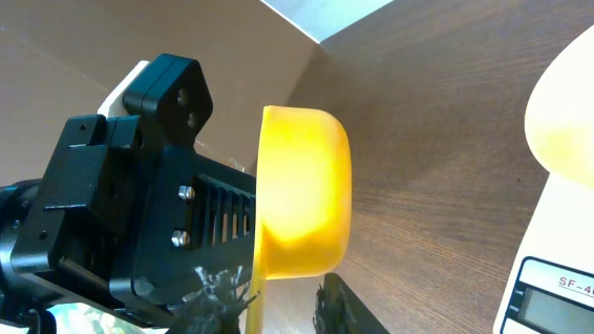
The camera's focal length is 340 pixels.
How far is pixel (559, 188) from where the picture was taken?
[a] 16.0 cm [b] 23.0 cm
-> b
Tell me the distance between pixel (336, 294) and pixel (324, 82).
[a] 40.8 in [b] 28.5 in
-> b
